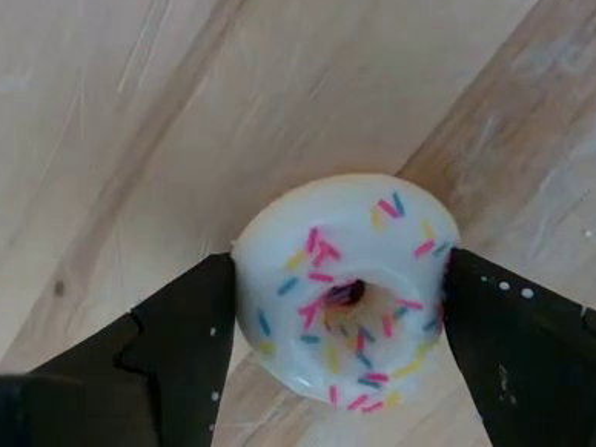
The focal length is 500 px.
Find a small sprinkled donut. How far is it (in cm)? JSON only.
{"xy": [340, 252], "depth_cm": 9.2}
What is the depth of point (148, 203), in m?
0.102
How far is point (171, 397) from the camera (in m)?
0.066
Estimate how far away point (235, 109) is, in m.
0.095
